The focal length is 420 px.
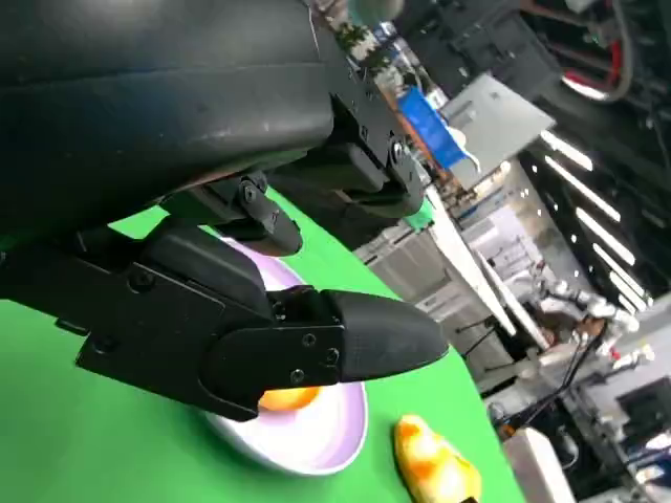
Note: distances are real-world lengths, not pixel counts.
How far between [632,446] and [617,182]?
4220 millimetres

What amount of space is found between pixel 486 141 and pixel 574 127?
519.7 centimetres

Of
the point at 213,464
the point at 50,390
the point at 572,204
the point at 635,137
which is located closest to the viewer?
the point at 50,390

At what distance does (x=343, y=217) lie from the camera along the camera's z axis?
111.3 centimetres

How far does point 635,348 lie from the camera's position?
231.0cm

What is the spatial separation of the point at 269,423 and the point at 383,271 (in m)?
2.906

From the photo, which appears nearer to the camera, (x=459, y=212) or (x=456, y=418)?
(x=456, y=418)

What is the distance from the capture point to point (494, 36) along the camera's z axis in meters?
2.219

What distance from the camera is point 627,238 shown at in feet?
17.196

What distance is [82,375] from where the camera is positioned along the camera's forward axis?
202mm

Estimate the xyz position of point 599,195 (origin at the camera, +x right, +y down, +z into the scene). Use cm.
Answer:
(352.0, -79.1, 558.7)

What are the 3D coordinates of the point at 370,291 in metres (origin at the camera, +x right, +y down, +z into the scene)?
(0.044, 0.059, 0.626)

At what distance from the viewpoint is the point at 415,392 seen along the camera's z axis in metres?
0.530

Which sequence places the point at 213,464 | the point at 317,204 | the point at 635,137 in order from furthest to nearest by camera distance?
the point at 635,137 → the point at 317,204 → the point at 213,464

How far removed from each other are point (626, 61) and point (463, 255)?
3.974 meters

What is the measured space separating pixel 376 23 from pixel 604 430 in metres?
2.458

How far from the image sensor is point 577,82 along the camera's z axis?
5777 millimetres

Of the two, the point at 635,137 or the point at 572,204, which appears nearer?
the point at 635,137

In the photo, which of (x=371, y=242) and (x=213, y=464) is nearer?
(x=213, y=464)

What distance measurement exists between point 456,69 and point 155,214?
7.711 feet

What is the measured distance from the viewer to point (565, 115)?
18.963 feet

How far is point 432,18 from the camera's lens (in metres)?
2.307

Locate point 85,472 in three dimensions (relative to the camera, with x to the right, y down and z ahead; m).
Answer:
(-0.111, 0.096, 0.177)
